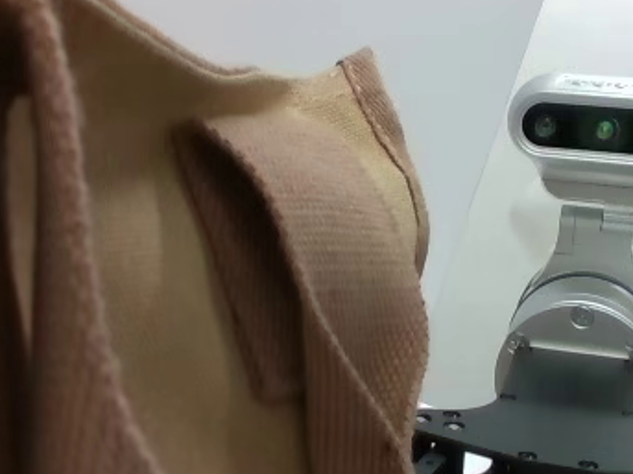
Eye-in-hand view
[request] how far is point (458, 118) from point (405, 4) in real life
(a) 9.0 cm (b) 4.9 cm (c) 1.4 cm (d) 2.6 cm
[reply] (a)
[request] Distance of point (458, 118) from the lens?
(a) 23.1 cm (b) 150.7 cm (c) 43.1 cm (d) 80.6 cm
[reply] (d)
[request] Let me know the depth of point (478, 37).
(a) 288.6 cm (b) 80.0 cm (c) 151.9 cm
[reply] (b)
[request] How far back from the lens is point (216, 26)?
(a) 177.3 cm (b) 38.1 cm (c) 382.7 cm (d) 82.1 cm
[reply] (d)
[request] How far does the camera sit from point (405, 4)?
(a) 80.3 cm (b) 56.0 cm (c) 115.1 cm (d) 39.1 cm
[reply] (a)
[request] Distance of point (270, 35) from the lens?
(a) 81.7 cm (b) 128.1 cm
[reply] (a)
[request] Tell me the distance between the camera and point (403, 71).
(a) 80.7 cm (b) 138.6 cm
[reply] (a)
[request] Need depth of point (292, 32) from the camera.
(a) 168.6 cm (b) 81.4 cm
[reply] (b)
